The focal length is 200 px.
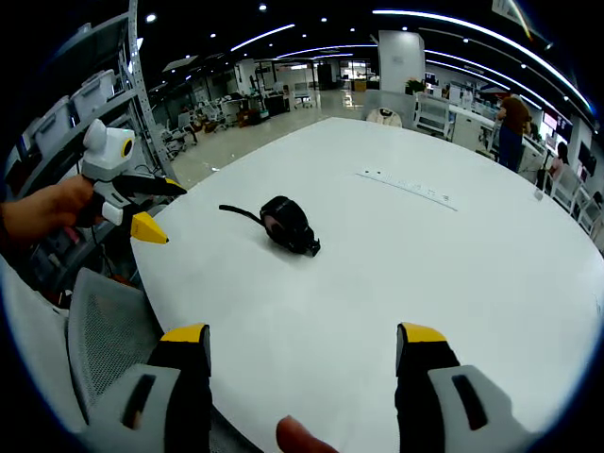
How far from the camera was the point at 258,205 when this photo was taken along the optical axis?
45.9 centimetres

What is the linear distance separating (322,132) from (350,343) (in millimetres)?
839

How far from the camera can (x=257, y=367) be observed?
0.212 meters

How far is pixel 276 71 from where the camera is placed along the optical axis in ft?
14.433

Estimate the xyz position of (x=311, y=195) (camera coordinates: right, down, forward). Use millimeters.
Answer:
(15, -89, 461)

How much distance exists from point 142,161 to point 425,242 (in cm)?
139.0

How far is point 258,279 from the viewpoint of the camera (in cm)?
31.3

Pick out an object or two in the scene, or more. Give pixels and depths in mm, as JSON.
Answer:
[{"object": "tape measure", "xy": [288, 225], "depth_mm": 306}]

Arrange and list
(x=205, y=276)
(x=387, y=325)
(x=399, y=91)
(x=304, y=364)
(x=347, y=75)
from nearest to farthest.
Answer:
(x=304, y=364) → (x=387, y=325) → (x=205, y=276) → (x=399, y=91) → (x=347, y=75)

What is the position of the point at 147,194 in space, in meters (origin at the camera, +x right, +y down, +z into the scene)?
(-0.252, -0.063, 0.242)

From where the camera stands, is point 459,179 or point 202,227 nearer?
point 202,227

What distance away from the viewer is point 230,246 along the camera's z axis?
37.4 cm

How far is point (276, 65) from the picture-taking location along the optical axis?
14.143 ft

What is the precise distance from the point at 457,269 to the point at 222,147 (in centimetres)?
384.9

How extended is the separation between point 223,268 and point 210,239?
96mm

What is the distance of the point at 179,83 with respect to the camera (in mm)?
3763

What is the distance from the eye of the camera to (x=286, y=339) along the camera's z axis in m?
0.240

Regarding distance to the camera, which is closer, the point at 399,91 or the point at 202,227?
the point at 202,227
